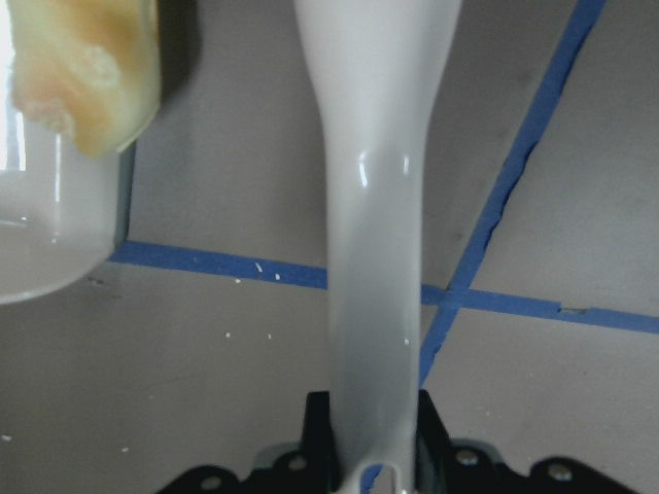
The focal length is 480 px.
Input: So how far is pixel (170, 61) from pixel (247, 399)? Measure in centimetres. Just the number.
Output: 15
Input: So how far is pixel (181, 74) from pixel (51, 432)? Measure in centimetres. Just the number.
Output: 17
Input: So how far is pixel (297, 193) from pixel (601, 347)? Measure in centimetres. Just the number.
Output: 18
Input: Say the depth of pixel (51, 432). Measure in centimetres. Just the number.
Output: 21
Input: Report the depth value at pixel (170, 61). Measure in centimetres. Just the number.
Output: 15
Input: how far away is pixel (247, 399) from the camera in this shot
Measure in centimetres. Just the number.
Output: 22
